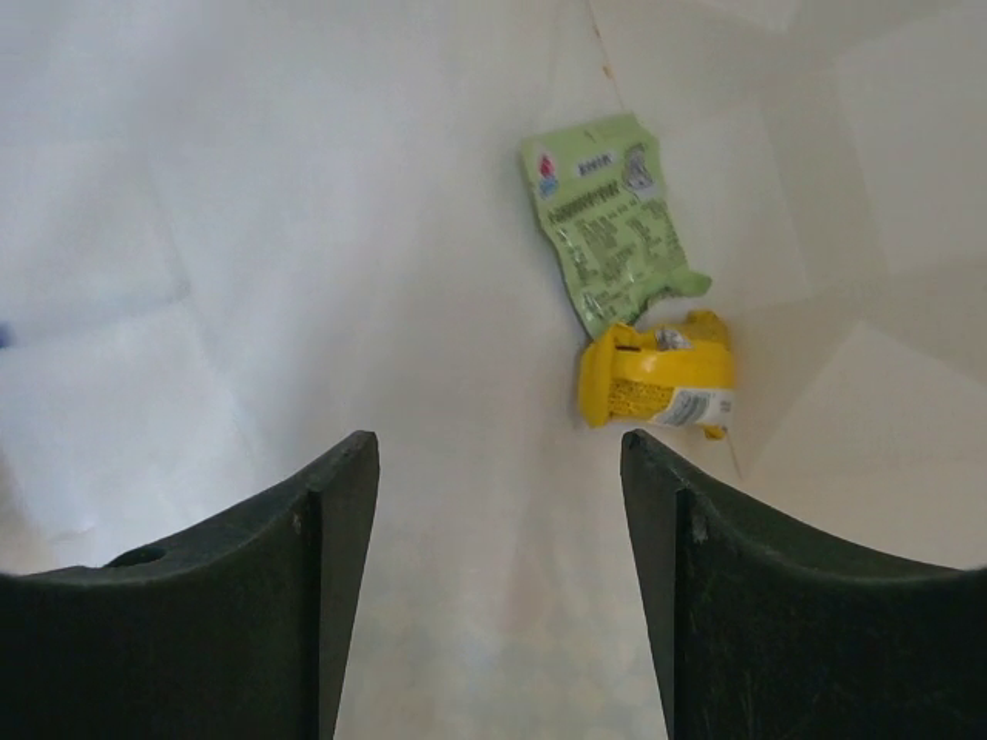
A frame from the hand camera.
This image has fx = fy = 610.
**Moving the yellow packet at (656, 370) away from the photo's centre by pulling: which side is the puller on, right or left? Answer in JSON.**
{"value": "right"}

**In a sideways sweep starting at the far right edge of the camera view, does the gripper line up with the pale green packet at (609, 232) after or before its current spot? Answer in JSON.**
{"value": "before"}

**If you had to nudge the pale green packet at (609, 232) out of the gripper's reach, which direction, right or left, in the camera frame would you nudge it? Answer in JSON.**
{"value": "right"}

